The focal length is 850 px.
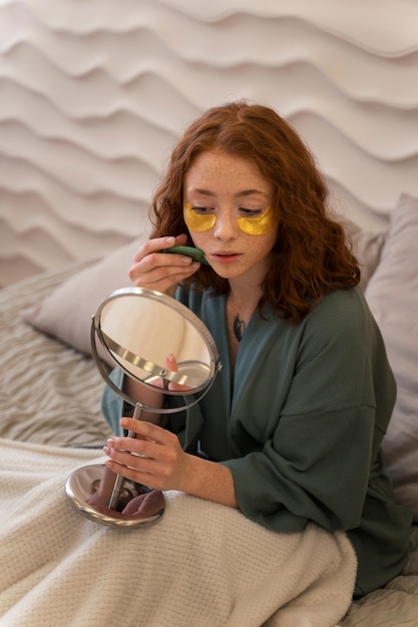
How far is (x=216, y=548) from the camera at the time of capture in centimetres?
111

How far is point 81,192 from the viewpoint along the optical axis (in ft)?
8.55

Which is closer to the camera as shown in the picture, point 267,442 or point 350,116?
point 267,442

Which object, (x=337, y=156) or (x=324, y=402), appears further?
(x=337, y=156)

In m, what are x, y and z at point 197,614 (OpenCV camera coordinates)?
(-0.01, 0.39, 1.11)

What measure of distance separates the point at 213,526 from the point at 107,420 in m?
0.39

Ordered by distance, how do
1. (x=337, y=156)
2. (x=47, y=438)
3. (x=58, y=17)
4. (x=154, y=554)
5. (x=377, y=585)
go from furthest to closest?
(x=58, y=17) > (x=337, y=156) > (x=47, y=438) > (x=377, y=585) > (x=154, y=554)

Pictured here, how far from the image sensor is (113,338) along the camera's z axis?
1.07m

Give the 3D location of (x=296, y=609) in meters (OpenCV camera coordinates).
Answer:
(0.12, 0.40, 1.16)

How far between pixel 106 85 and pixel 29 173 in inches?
18.8

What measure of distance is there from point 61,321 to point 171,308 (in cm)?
109

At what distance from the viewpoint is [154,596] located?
1094 millimetres

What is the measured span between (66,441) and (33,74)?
141 cm

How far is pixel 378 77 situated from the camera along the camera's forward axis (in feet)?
5.99

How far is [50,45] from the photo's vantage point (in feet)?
8.30

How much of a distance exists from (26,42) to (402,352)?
1.67 metres

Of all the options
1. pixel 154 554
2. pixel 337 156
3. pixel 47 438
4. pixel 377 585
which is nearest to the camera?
pixel 154 554

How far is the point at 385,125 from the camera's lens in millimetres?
1853

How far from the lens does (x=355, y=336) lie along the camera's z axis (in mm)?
1188

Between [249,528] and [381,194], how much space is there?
3.20 ft

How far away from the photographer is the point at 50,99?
2.58 m

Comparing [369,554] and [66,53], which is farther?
[66,53]

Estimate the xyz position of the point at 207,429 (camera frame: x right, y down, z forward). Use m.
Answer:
(0.00, 0.18, 1.34)
